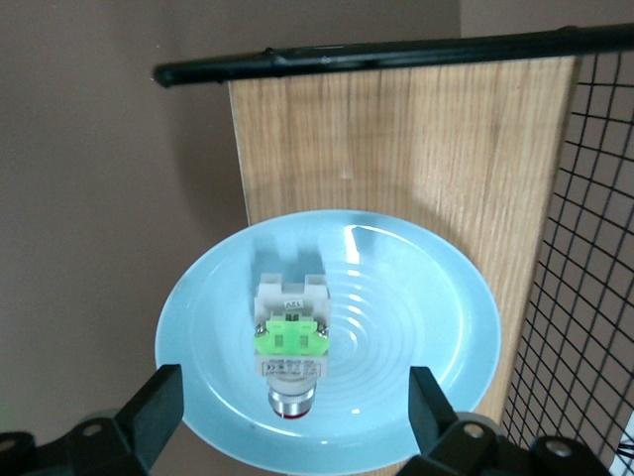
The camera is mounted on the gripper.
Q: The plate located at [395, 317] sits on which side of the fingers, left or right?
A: Right.
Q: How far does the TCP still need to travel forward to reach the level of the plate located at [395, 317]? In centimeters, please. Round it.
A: 5 cm.
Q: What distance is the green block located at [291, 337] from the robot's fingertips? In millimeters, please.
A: 25 mm.
